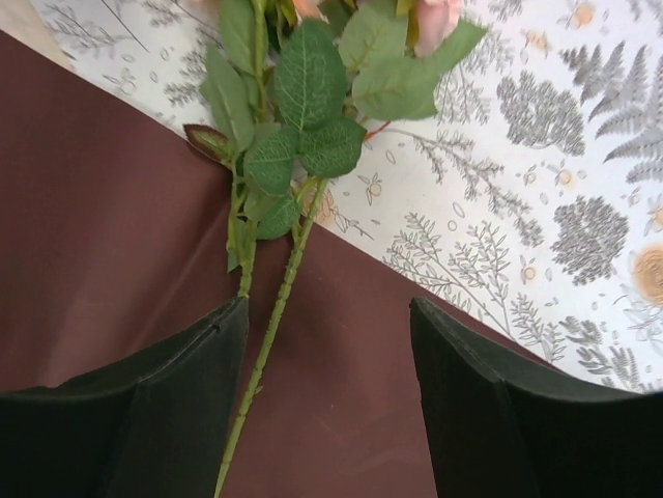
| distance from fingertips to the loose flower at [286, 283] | 76 mm. |
